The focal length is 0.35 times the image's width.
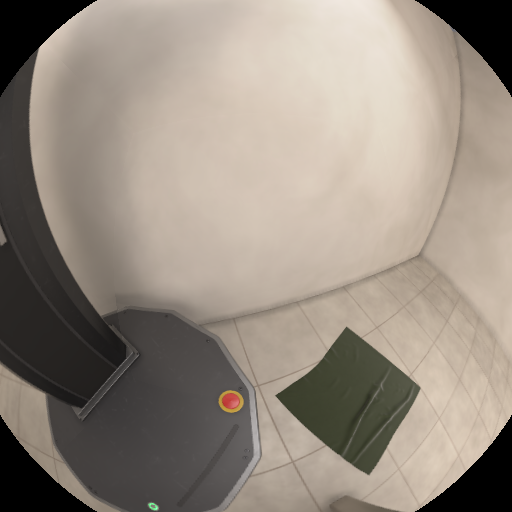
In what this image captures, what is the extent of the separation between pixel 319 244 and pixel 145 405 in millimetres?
695

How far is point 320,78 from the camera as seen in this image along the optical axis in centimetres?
28.4

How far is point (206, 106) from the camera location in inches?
10.86

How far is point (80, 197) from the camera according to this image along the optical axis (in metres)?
0.268

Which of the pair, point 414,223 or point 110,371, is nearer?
point 110,371

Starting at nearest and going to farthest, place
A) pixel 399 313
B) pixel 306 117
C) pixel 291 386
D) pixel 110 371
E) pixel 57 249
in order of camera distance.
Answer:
1. pixel 57 249
2. pixel 110 371
3. pixel 306 117
4. pixel 291 386
5. pixel 399 313

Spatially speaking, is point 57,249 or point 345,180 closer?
point 57,249

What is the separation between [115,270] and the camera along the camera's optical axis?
412mm

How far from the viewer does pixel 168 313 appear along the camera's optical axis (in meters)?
0.419

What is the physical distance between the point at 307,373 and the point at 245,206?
586 millimetres

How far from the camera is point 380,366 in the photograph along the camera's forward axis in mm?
521

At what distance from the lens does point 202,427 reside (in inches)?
8.45

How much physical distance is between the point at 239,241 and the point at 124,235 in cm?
31.6

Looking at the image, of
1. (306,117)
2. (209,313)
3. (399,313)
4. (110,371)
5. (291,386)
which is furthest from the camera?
(399,313)

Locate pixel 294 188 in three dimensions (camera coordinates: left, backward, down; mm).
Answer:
(-105, -466, -185)

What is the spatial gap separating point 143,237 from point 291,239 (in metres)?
0.435

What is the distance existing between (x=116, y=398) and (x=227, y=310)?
0.504 metres

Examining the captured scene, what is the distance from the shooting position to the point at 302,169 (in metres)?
0.438

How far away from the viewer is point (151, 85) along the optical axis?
203 millimetres

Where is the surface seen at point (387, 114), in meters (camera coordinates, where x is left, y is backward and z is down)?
(-0.468, -0.382, -0.504)

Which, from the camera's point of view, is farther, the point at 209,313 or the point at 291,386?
the point at 209,313

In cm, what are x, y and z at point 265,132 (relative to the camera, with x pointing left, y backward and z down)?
(-2.2, -35.1, -28.4)

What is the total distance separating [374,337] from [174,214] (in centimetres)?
89.8
